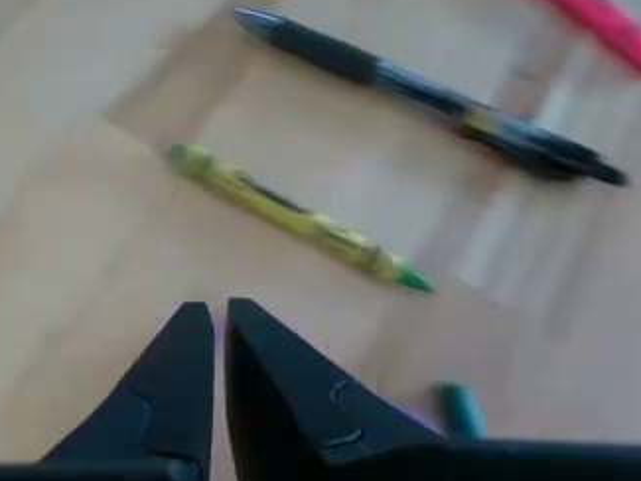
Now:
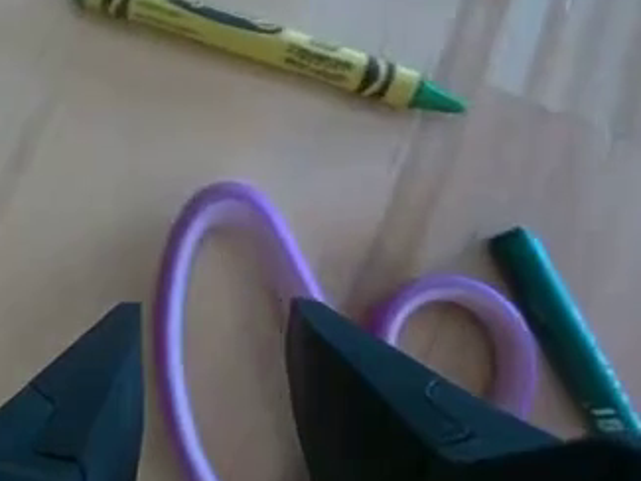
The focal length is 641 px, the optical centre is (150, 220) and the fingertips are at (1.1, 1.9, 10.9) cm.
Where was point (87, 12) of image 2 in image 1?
[179, 175]
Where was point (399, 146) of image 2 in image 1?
[381, 309]
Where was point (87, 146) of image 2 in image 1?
[162, 268]
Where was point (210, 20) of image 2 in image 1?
[265, 197]
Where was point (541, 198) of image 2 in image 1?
[480, 364]
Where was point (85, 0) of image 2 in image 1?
[180, 167]
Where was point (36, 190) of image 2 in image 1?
[119, 292]
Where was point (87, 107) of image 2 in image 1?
[168, 241]
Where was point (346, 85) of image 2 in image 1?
[350, 259]
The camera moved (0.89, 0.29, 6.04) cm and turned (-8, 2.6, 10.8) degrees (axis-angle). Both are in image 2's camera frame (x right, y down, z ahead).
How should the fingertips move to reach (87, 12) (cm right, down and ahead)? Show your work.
In image 1: (179, 175)
Lens distortion: small
Corrected for the turn = (179, 175) rotated by (8, -2.6, -10.8) degrees = (133, 82)
Parallax in y = 82 − 12 = 70 px
Pixels from centre = 82 − 220 = -138 px
Depth = (focal length × move down − pixels from centre × move ahead) / parallax = (641 × 0.29 − (-138) × 6.04) / 70 = (185.89 − (-833.52)) / 70 = 1019.41 / 70 = 14.6 cm
Right of the camera = (x − centre x) × depth / focal length = (87 − 150) × 14.6 / 641 = -1.4 cm
Down from the camera = (y − centre y) × depth / focal length = (12 − 220) × 14.6 / 641 = -4.7 cm
Offset = (right, down, depth) − fingertips = (-1.4, -4.7, 14.6) − (1.1, 1.9, 10.9) = (-2.5, -6.6, 3.7) cm
Would closing now pinch that exact spot? no
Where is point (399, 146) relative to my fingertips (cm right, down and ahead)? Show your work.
In image 1: (381, 309)
Lens distortion: small
Corrected for the turn = (381, 309) rotated by (8, -2.6, -10.8) degrees = (352, 178)
Parallax in x = 352 − 399 = -47 px
Pixels from centre = 352 − 150 = 202 px
Depth = (focal length × move right − pixels from centre × move ahead) / parallax = (641 × 0.89 − 202 × 6.04) / (-47) = (570.49 − 1220.08) / (-47) = -649.59 / (-47) = 13.8 cm
Right of the camera = (x − centre x) × depth / focal length = (399 − 150) × 13.8 / 641 = 5.4 cm
Down from the camera = (y − centre y) × depth / focal length = (146 − 220) × 13.8 / 641 = -1.6 cm
Offset = (right, down, depth) − fingertips = (5.4, -1.6, 13.8) − (1.1, 1.9, 10.9) = (4.3, -3.5, 2.9) cm
Would closing now pinch that exact spot? no
